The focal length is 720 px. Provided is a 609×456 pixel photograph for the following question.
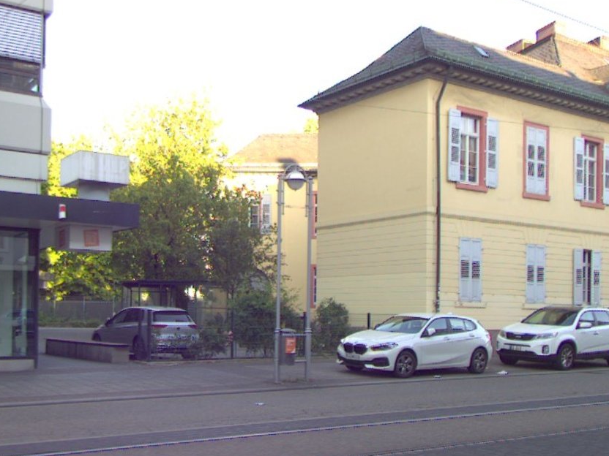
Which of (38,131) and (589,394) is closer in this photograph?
(589,394)

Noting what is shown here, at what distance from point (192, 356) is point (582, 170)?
18.6 metres

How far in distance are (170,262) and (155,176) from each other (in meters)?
4.56

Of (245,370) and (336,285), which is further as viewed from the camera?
(336,285)

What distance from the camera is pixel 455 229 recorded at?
81.9ft

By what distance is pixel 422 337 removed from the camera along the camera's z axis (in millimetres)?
17735

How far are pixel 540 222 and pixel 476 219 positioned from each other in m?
3.57

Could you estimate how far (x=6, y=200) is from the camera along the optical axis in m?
13.8

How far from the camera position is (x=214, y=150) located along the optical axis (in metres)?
39.0

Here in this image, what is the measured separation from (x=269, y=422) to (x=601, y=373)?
497 inches

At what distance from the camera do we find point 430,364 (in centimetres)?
1954

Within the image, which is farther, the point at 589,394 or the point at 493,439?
the point at 589,394

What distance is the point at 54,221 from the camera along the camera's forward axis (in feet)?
51.1

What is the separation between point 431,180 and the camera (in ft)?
80.3

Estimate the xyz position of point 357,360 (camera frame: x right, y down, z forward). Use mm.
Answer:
(1212, 3006, 17136)

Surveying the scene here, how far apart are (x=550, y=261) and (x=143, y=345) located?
16.7 metres

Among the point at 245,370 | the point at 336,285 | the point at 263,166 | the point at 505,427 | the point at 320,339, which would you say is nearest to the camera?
the point at 505,427

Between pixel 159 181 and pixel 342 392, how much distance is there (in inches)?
860

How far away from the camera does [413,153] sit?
80.6 feet

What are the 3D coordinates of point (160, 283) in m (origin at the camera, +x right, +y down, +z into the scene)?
(-7.86, 2.90, 38.71)

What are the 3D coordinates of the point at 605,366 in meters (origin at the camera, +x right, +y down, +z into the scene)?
(8.07, 3.69, 21.01)

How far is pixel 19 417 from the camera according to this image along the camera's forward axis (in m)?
9.00

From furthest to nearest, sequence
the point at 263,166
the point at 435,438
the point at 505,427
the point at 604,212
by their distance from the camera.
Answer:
the point at 263,166 > the point at 604,212 > the point at 505,427 > the point at 435,438
